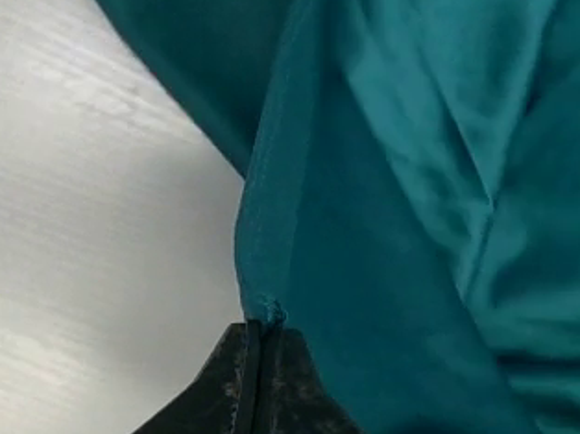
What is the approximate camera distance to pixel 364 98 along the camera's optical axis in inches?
12.71

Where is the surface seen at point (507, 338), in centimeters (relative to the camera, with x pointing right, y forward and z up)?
(10.2, 33.5, -5.7)

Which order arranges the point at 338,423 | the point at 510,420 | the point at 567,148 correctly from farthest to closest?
the point at 567,148 > the point at 510,420 > the point at 338,423

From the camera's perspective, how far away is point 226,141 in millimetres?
326

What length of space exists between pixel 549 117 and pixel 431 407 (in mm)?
148

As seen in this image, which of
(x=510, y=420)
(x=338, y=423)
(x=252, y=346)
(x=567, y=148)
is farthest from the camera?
(x=567, y=148)

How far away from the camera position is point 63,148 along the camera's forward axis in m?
0.321

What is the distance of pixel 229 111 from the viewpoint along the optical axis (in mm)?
320

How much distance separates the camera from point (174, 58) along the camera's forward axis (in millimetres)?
319

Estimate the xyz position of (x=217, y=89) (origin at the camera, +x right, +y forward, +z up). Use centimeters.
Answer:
(-3.2, 31.9, 5.5)

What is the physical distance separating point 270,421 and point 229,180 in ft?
0.814

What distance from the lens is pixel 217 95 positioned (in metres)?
0.320

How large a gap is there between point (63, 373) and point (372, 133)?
178 mm

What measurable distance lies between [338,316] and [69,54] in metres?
0.163

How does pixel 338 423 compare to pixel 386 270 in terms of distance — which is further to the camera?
pixel 386 270

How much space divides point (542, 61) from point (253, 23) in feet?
0.451

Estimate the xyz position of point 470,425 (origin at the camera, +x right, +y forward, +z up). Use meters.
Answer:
(0.079, 0.309, -0.091)

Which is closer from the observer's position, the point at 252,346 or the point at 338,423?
the point at 338,423

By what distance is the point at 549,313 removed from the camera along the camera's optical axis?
0.333m

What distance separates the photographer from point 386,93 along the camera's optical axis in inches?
12.78

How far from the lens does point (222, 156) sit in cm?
33.3

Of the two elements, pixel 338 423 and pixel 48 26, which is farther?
pixel 48 26

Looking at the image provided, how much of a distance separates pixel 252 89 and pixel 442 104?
86mm
